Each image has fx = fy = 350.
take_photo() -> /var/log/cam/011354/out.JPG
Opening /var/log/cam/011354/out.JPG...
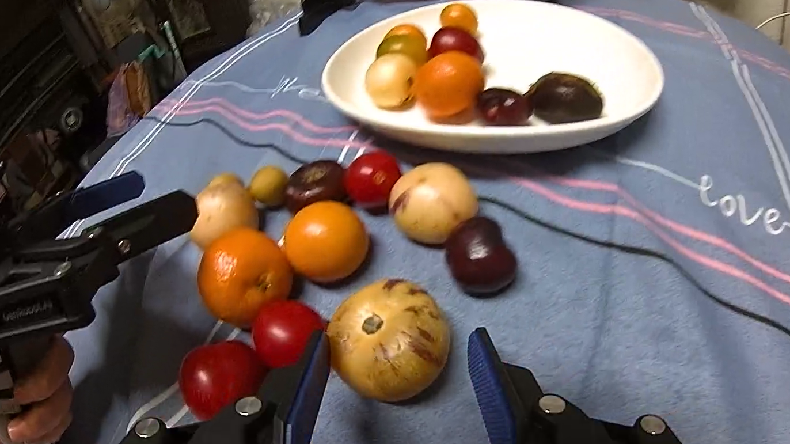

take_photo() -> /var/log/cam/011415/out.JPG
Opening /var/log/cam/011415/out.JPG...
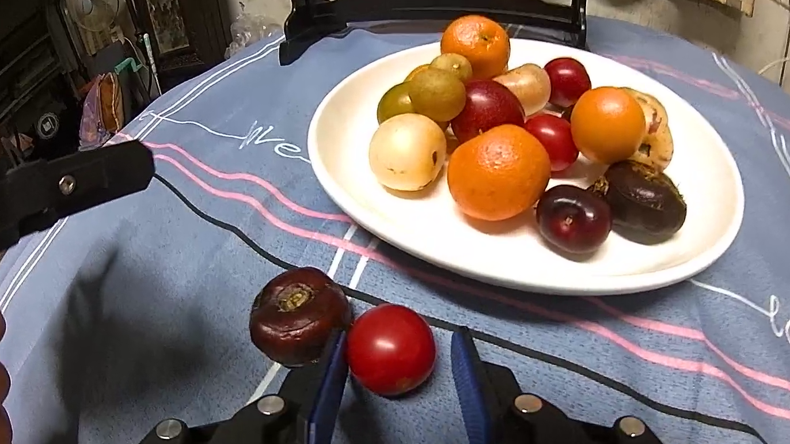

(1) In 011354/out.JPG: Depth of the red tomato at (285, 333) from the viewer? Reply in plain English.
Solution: The distance between the camera and the red tomato at (285, 333) comes out to 0.129 metres.
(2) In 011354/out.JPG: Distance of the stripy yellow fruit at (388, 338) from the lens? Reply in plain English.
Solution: The stripy yellow fruit at (388, 338) lies at roughly 0.113 metres from the camera.
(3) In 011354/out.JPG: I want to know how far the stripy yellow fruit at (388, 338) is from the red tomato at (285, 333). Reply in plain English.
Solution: Going straight from the stripy yellow fruit at (388, 338) to the red tomato at (285, 333) covers 0.044 metres.
